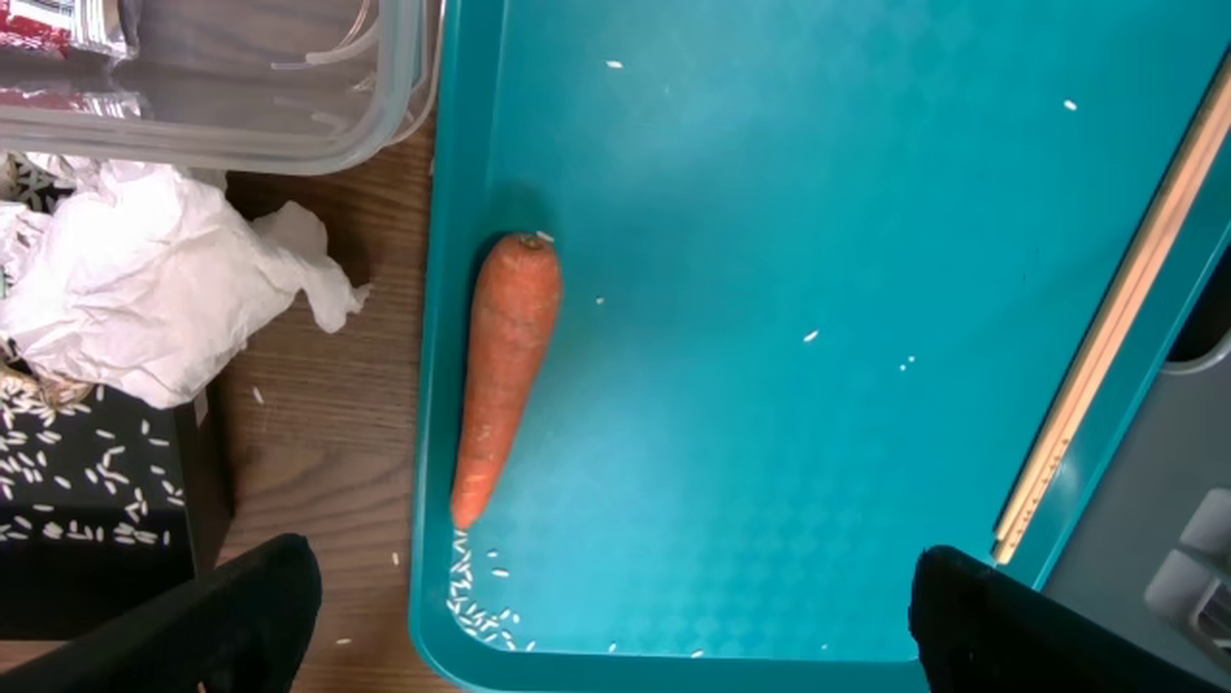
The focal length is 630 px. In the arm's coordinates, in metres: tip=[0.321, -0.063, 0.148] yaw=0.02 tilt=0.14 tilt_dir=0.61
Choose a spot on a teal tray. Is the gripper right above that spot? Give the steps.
Teal tray: pixel (835, 183)
Going straight down, the gripper lands at: (567, 288)
Gap right in the image ≈ 0.100 m
Gap up in the image ≈ 0.039 m
Image right, in the arm's axes = (cos(yaw), sin(yaw)) = (cos(0.02), sin(0.02)) = (1.000, 0.020)
Image up, in the arm's axes = (-sin(yaw), cos(yaw)) = (-0.020, 1.000)
Move = gap right × image right + gap up × image up = 0.100 × (1.000, 0.020) + 0.039 × (-0.020, 1.000) = (0.099, 0.041) m
New position = tip + move = (0.321, -0.063) + (0.099, 0.041) = (0.420, -0.022) m
Length of the move = √(0.099² + 0.041²) = 0.107 m
Lined up (within 0.02 m)? 0.107 ≥ 0.02, so no
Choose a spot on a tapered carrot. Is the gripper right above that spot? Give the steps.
Tapered carrot: pixel (520, 289)
Going straight down, the gripper lands at: (567, 288)
Gap right in the image ≈ -0.017 m
Gap up in the image ≈ 0.008 m
Image right, in the arm's axes = (cos(yaw), sin(yaw)) = (cos(0.02), sin(0.02)) = (1.000, 0.020)
Image up, in the arm's axes = (-sin(yaw), cos(yaw)) = (-0.020, 1.000)
Move = gap right × image right + gap up × image up = -0.017 × (1.000, 0.020) + 0.008 × (-0.020, 1.000) = (-0.017, 0.008) m
New position = tip + move = (0.321, -0.063) + (-0.017, 0.008) = (0.304, -0.055) m
Length of the move = √((-0.017)² + 0.008²) = 0.019 m
Lined up (within 0.02 m)? 0.019 < 0.02, so yes
